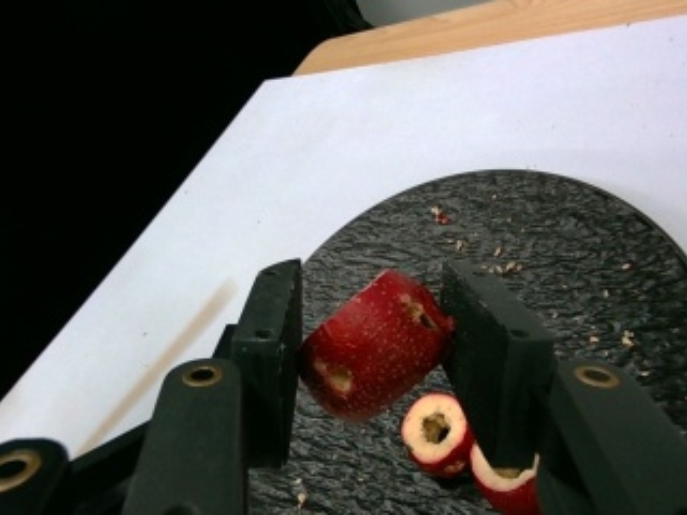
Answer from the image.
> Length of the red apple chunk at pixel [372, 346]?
It measures roughly 0.031 metres.
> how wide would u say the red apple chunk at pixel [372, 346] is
Best guess: 0.021 metres.
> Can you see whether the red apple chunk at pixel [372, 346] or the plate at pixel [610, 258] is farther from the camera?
That's the plate.
